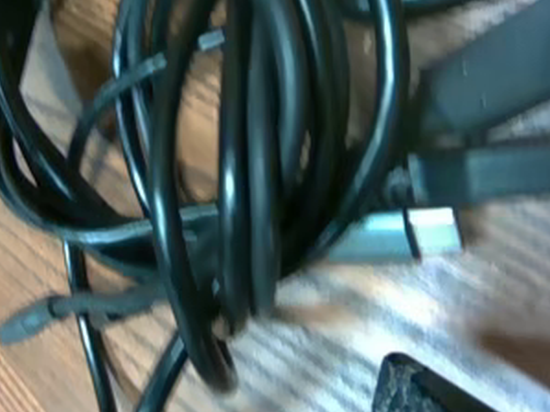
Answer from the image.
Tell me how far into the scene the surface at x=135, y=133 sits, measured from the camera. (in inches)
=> 5.1
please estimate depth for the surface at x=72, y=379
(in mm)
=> 184
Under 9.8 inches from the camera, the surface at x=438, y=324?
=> Yes.
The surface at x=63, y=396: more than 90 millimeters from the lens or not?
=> Yes.
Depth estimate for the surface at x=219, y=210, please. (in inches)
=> 3.6
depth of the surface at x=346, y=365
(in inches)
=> 5.2
